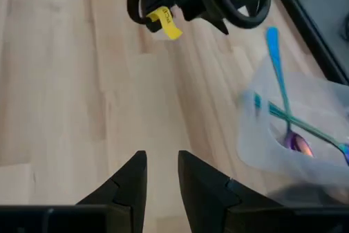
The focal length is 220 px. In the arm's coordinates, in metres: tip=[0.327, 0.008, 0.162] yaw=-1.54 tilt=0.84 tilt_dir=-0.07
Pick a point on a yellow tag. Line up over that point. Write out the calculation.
Yellow tag: at (166, 25)
Going straight down, the gripper lands at: (136, 203)
Offset right in the image ≈ 0.020 m
Offset up in the image ≈ 0.176 m
Image right, in the arm's axes = (cos(yaw), sin(yaw)) = (cos(-1.54), sin(-1.54)) = (0.031, -1.000)
Image up, in the arm's axes = (-sin(yaw), cos(yaw)) = (1.000, 0.031)
Move = offset right · image right + offset up · image up = 0.020 · (0.031, -1.000) + 0.176 · (1.000, 0.031) = (0.177, -0.015) m
Goal = tip + move = (0.327, 0.008) + (0.177, -0.015) = (0.504, -0.007) m
Length of the move = √(0.177² + (-0.015)²) = 0.178 m
Lined up before moving (within 0.02 m)? 0.178 ≥ 0.02, so no
